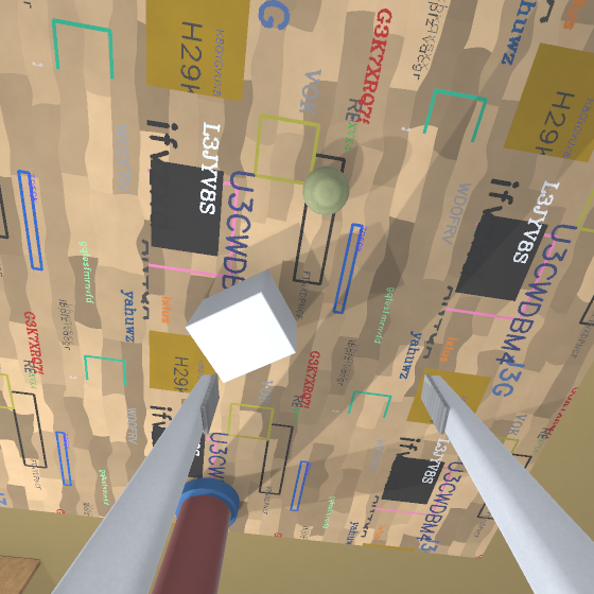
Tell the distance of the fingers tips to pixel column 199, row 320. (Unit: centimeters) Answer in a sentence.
Pixel column 199, row 320 sits 21.2 centimeters from the gripper's fingertips.
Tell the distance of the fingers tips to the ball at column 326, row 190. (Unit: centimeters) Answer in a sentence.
The ball at column 326, row 190 sits 20.7 centimeters from the gripper's fingertips.
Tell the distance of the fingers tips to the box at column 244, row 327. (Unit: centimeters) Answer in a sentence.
The box at column 244, row 327 sits 19.8 centimeters from the gripper's fingertips.
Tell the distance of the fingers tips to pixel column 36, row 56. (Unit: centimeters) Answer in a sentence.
Pixel column 36, row 56 sits 37.1 centimeters from the gripper's fingertips.
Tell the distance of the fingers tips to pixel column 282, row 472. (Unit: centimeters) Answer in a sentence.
Pixel column 282, row 472 sits 41.1 centimeters from the gripper's fingertips.
